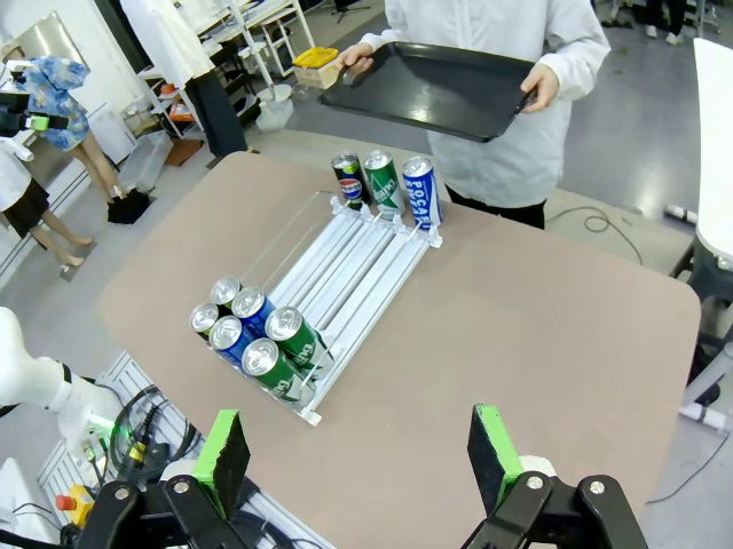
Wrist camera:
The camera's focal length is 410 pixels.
Is the point at (70, 178) more distant from the camera than 700cm? Answer yes or no.
=> No
In this image, is the point at (531, 287) over 30cm away from the camera? Answer yes or no.
=> Yes
Can you measure the point at (531, 287) to the point at (167, 510)?
=> ~61.6cm
